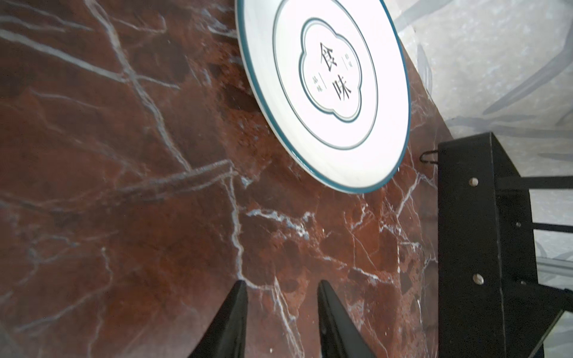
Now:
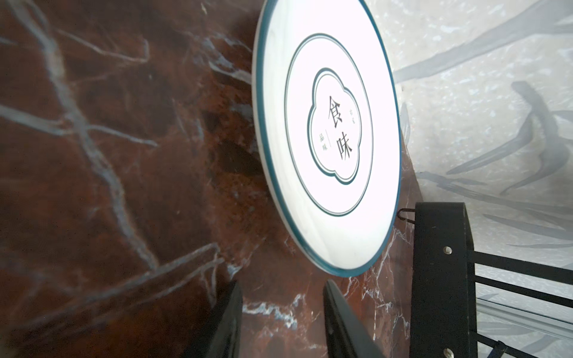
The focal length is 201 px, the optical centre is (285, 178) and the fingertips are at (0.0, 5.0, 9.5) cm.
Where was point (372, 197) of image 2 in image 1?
[380, 134]
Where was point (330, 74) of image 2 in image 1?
[319, 23]
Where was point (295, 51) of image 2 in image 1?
[278, 5]
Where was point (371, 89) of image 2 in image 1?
[368, 33]
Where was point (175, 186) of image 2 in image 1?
[195, 117]
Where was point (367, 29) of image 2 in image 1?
out of view
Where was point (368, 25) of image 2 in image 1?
out of view
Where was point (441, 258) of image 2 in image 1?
[467, 191]
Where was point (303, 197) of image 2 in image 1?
[302, 131]
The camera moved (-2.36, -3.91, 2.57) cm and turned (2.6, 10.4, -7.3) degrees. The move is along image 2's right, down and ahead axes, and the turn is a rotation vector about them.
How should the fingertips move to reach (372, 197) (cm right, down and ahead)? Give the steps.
Same point in image 1: (380, 134)
Lens distortion: small, but non-square pixels can throw off triangulation
Estimated depth: about 20.1 cm
Right of the camera = (x - centre x) * depth / focal length = (372 - 285) * 20.1 / 201 = 8.7 cm
Down from the camera = (y - centre y) * depth / focal length = (197 - 178) * 20.1 / 201 = 1.9 cm
From the fingertips = (right, down, depth) - fingertips = (8.7, 1.9, 20.1) - (0.0, 5.0, 9.5) = (8.7, -3.1, 10.6) cm
Between the fingers? no
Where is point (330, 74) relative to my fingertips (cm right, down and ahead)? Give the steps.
Same point in image 1: (319, 23)
Lens distortion: small, but non-square pixels can throw off triangulation
Estimated depth: about 16.0 cm
Right of the camera: about 3.6 cm
Down from the camera: about -7.7 cm
From the fingertips = (right, down, depth) - fingertips = (3.6, -7.7, 16.0) - (0.0, 5.0, 9.5) = (3.6, -12.7, 6.5) cm
Between the fingers? no
